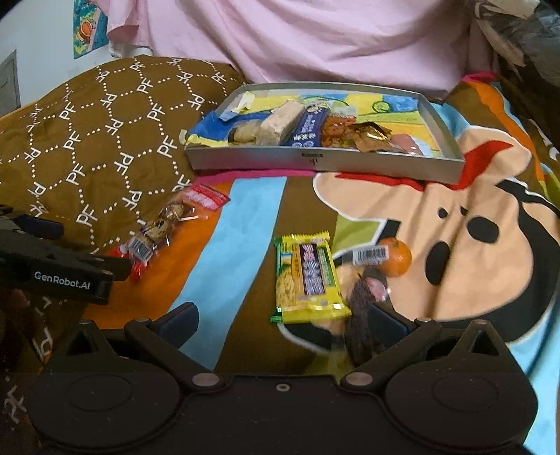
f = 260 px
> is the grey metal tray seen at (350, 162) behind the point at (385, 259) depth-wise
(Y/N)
Y.
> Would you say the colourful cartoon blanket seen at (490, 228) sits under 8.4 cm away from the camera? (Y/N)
N.
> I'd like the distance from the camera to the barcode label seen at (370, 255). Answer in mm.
221 mm.
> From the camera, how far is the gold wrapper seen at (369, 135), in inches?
10.8 in.
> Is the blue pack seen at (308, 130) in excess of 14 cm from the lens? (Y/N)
Y.
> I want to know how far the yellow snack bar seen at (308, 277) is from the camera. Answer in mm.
210 mm.
